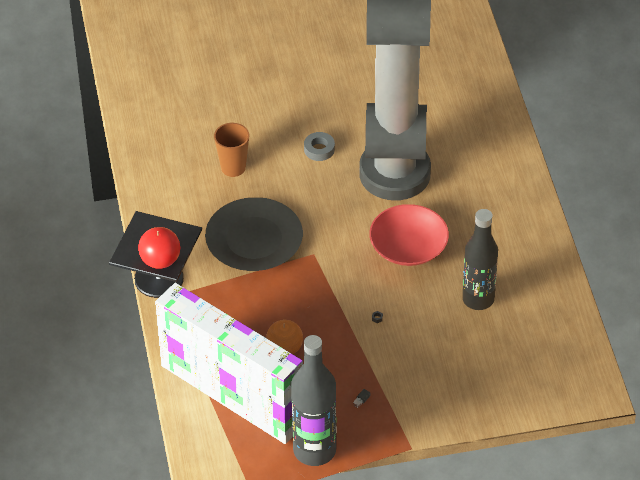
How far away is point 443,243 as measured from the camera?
4407mm

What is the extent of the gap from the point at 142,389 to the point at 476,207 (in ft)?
3.943

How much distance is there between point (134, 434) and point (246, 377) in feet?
4.186

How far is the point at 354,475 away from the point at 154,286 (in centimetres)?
103.4

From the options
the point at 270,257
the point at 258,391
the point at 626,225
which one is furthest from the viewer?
the point at 626,225

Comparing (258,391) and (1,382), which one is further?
(1,382)

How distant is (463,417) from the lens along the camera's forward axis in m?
4.172

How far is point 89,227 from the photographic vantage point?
18.720 feet

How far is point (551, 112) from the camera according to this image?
5945mm

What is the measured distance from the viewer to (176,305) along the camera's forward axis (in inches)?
161.59

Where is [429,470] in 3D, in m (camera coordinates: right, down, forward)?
(0.244, 0.513, 5.228)

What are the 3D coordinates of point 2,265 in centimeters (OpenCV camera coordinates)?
(-76.1, 6.1, 562.9)

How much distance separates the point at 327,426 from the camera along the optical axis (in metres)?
4.030

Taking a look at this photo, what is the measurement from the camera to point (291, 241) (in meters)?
4.430

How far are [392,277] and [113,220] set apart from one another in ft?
4.868

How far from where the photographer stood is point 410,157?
14.577 ft

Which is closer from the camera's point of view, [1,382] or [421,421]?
[421,421]
